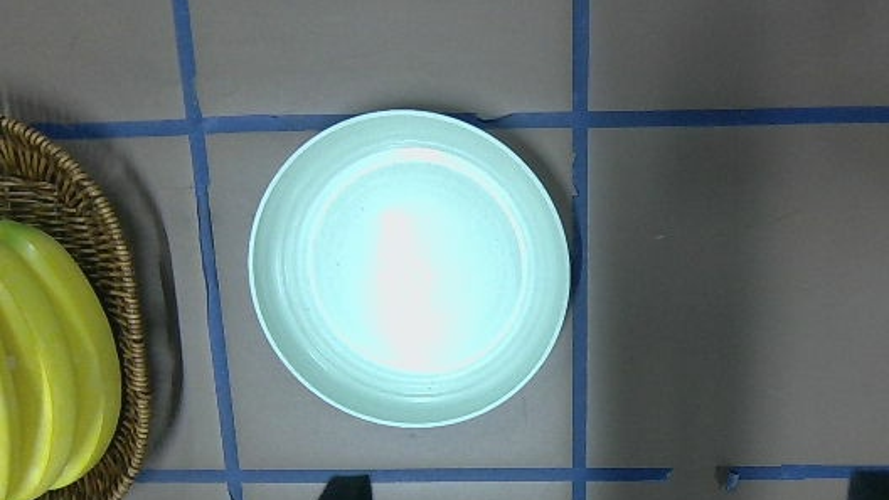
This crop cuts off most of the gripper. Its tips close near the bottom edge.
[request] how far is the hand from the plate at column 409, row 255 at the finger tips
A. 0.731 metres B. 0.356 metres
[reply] B
